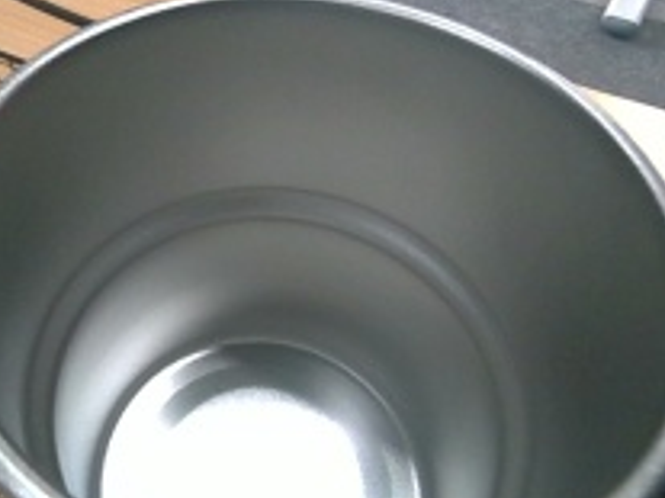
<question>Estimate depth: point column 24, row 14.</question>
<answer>1.3 feet</answer>
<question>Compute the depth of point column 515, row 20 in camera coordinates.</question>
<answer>5.4 feet</answer>
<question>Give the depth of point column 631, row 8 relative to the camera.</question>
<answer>5.2 feet</answer>
